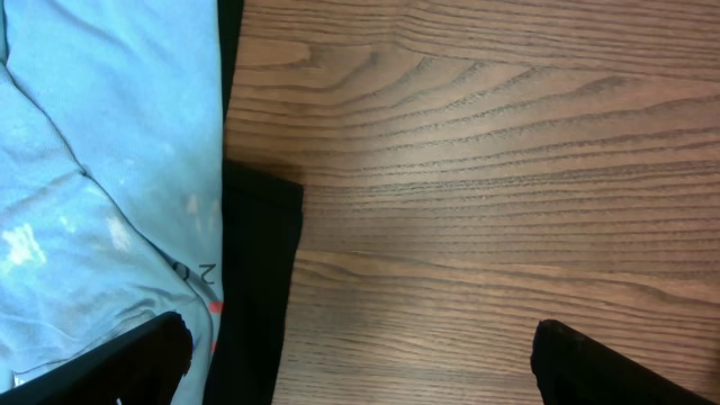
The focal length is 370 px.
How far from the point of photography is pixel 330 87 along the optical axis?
21.5cm

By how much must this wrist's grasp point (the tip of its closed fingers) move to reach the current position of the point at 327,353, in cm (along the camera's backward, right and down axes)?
(-13.8, -2.0, 6.2)

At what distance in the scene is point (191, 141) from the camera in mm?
205

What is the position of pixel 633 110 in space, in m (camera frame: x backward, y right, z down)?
(-0.217, 0.164, -0.056)

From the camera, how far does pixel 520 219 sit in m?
0.224

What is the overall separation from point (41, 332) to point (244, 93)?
181 millimetres

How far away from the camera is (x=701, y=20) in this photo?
21.2 cm

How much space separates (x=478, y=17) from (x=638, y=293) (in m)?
0.198

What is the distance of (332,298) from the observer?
0.229m

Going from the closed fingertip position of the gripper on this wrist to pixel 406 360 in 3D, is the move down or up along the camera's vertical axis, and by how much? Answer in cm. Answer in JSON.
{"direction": "down", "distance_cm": 6.7}

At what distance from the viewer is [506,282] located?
9.01 inches

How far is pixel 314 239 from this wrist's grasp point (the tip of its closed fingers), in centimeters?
13.3

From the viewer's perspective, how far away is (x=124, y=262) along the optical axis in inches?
8.05

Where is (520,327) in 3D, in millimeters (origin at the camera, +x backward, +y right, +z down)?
(-232, 101, 79)

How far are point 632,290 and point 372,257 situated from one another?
0.547ft

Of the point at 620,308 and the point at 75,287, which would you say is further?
the point at 620,308

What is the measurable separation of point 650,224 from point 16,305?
0.379 metres

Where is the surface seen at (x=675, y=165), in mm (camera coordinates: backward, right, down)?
(-221, 192, -23)

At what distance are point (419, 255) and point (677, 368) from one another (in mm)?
186

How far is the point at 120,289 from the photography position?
20.7cm

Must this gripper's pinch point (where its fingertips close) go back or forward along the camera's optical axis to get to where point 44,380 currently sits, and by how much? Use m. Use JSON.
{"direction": "back", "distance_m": 0.036}

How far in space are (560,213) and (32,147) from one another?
30.6cm

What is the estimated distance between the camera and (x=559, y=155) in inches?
8.67

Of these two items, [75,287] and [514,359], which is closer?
[75,287]

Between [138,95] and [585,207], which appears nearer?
[138,95]
